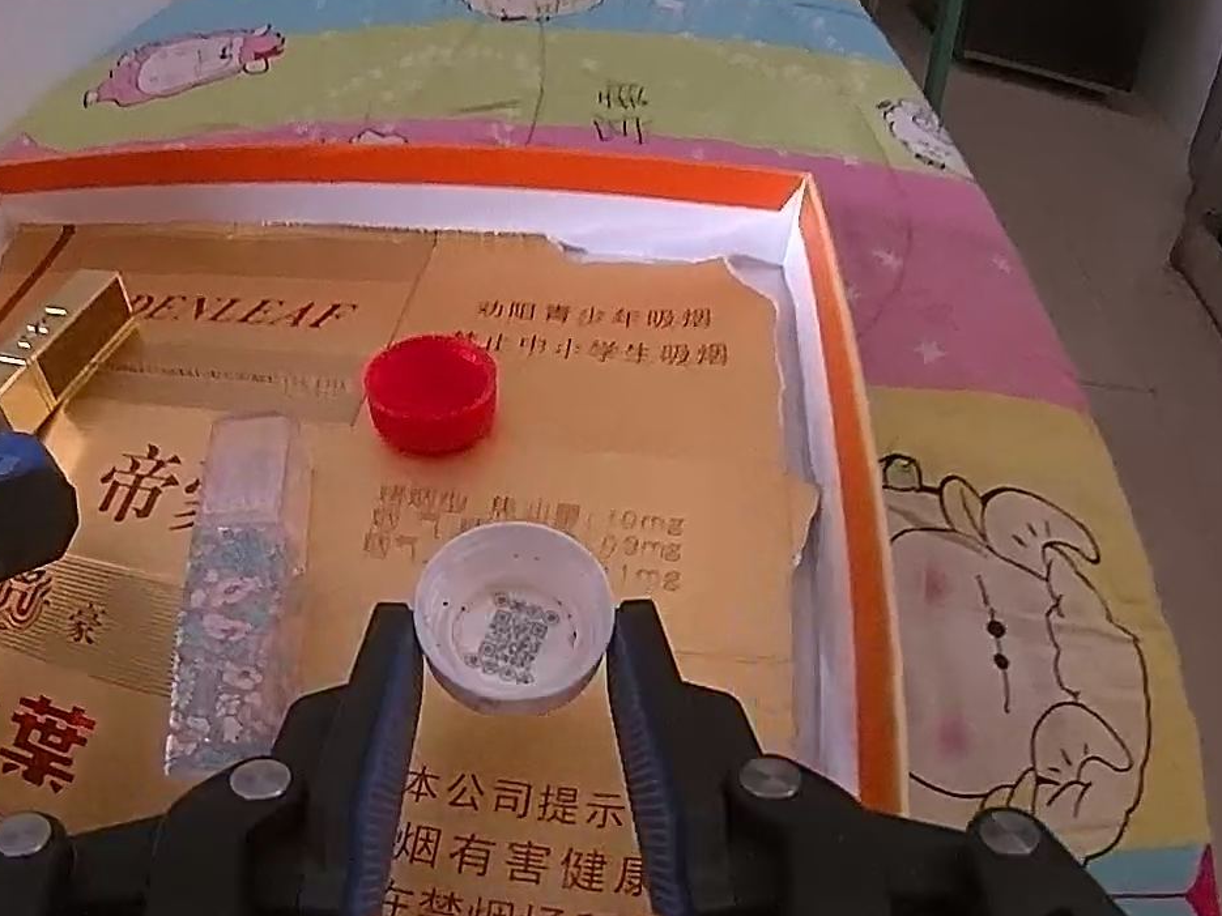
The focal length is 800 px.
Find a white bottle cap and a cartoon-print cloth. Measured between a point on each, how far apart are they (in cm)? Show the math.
White bottle cap: pixel (514, 633), depth ≈ 11.9 cm
Cartoon-print cloth: pixel (527, 52), depth ≈ 36.3 cm
Gap across the image ≈ 21.1 cm
Depth gap = 36.3 − 11.9 = 24.4 cm
Total distance = √(gap across the image² + depth gap²) = √(21.1² + 24.4²) = 32.3 cm
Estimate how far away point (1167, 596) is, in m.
0.686
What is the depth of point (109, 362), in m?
0.213
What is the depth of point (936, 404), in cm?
19.6
